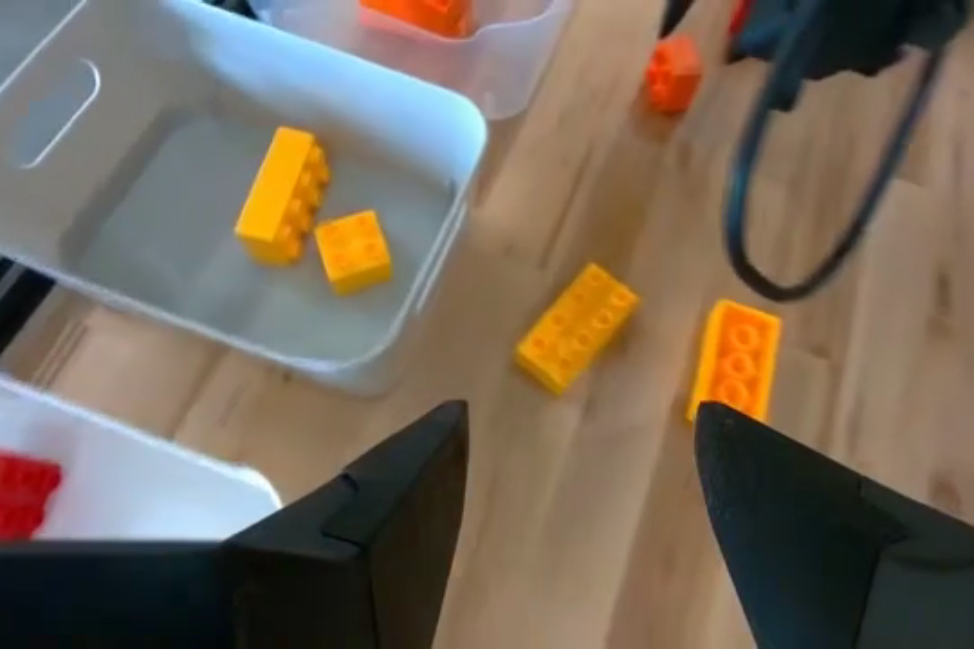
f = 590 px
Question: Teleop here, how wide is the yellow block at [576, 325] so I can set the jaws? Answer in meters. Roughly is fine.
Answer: 0.04 m

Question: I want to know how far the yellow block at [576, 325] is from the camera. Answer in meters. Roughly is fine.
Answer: 0.29 m

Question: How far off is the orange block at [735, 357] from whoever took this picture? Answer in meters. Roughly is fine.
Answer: 0.30 m

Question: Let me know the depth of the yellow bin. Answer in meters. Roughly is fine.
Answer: 0.27 m

